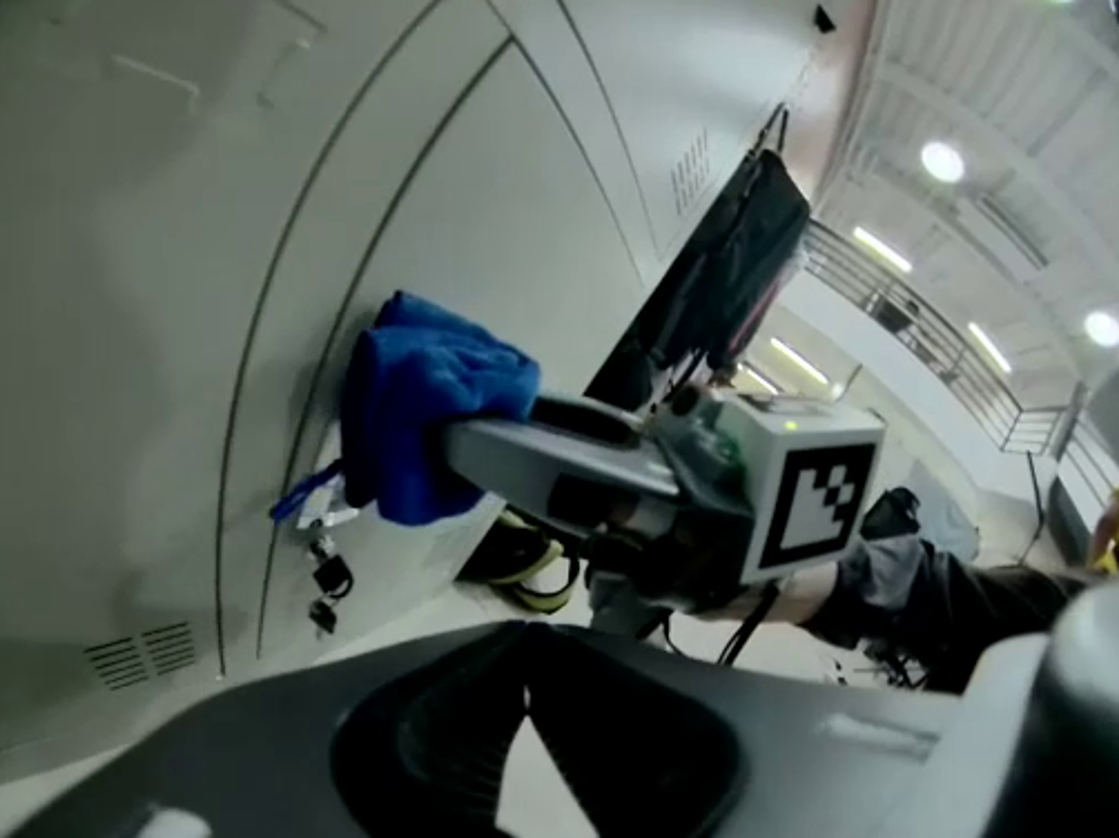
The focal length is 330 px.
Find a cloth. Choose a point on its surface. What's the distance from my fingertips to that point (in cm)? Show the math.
Where the fingertips would meet: pixel (549, 624), depth ~ 11.0 cm
Cloth: pixel (422, 371), depth ~ 11.0 cm
Forward = object depth - fingertip depth = 11.0 - 11.0 = 0.0 cm
Right of the fingertips ~ -4.4 cm
Down from the fingertips ~ -8.7 cm
Straight-line distance = sqrt(forward**2 + right**2 + down**2) = sqrt(0.0**2 + (-4.4)**2 + (-8.7)**2) = 9.7 cm
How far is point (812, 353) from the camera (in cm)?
319.2
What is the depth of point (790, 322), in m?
3.256
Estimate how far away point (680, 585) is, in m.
0.127
